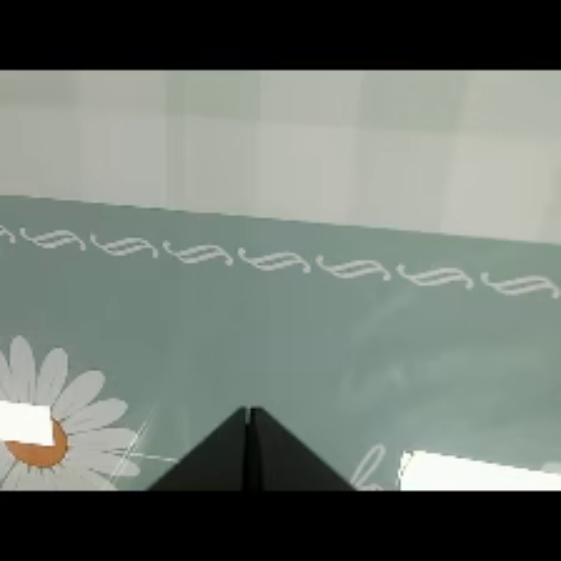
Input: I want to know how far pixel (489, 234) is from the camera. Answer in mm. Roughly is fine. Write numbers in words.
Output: Two hundred fifty millimetres.
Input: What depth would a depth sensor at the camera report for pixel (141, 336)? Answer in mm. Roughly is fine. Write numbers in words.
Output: Two hundred ninety-four millimetres.
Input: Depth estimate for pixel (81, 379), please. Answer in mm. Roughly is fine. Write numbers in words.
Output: Three hundred nine millimetres.
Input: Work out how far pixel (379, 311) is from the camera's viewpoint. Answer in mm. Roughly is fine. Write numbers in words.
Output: Two hundred sixty-seven millimetres.
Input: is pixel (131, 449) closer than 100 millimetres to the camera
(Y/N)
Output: N.
